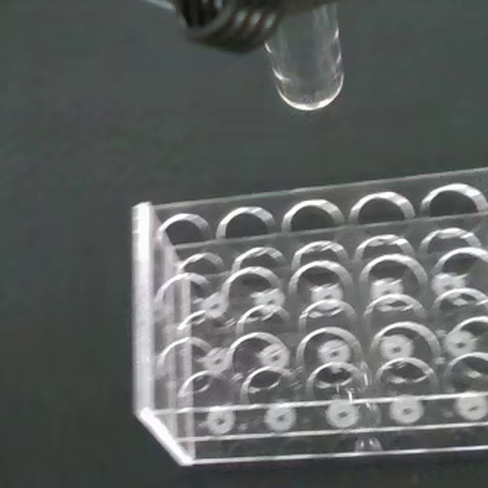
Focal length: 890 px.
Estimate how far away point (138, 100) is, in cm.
45.7
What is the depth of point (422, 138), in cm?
40.7
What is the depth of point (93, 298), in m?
0.407
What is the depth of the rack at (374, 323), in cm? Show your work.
Physical span ≈ 11.8 cm
Opposite edges: (356, 183), (371, 455)
Span in the image = √((371 − 356)² + (455 − 183)²) = 272 px
Depth = focal length × physical span ÷ span in the image = 890 × 11.8 ÷ 272 = 38.6 cm
